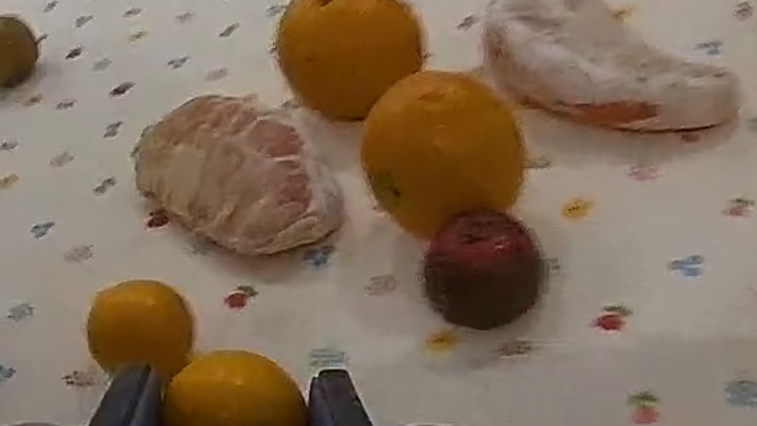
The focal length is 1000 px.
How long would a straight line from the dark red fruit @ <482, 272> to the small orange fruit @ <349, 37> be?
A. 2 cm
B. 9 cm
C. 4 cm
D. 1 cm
B

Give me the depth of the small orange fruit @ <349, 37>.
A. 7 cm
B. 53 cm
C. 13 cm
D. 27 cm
D

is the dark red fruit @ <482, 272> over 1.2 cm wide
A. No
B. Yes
B

